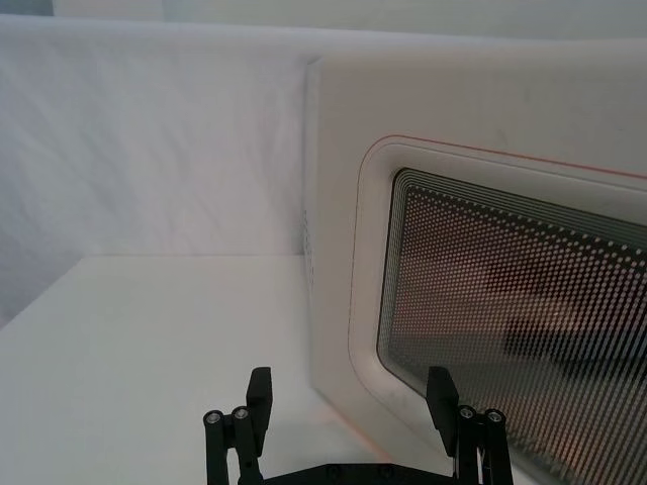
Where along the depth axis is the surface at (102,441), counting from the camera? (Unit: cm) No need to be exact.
27 cm.

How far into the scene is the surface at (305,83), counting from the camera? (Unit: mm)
490 mm.

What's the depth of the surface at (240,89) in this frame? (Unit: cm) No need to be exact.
48 cm.

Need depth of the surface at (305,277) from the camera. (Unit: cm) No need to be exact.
51 cm.

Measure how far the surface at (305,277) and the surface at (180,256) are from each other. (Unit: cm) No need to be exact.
18 cm.

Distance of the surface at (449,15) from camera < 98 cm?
Yes.

